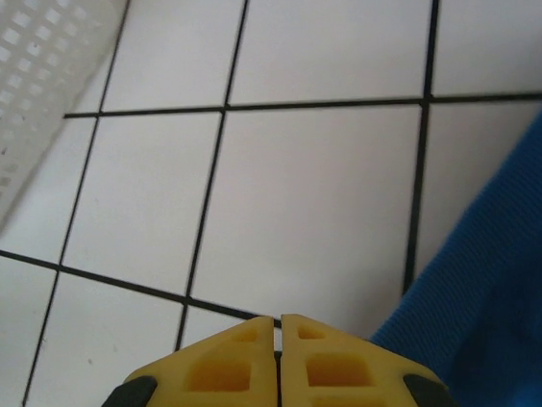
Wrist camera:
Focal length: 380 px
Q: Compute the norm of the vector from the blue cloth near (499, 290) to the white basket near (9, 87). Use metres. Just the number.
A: 0.253
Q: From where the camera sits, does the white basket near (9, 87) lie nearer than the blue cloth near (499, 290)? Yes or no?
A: No
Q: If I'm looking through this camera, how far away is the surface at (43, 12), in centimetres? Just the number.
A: 19.9
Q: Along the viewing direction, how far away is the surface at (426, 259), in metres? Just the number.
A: 0.143
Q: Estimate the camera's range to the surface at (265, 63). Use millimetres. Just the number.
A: 196
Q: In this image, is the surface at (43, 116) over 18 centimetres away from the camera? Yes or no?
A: Yes
